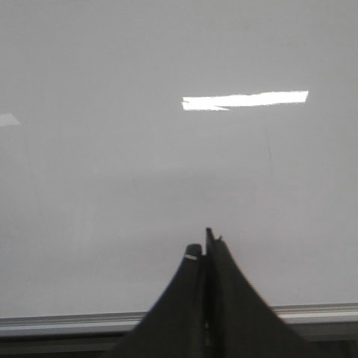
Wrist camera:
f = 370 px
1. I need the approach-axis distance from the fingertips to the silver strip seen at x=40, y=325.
About 19.7 centimetres.
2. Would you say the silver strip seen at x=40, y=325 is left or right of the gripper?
The silver strip seen at x=40, y=325? left.
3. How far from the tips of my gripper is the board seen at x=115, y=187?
I'd put it at 25.5 centimetres.
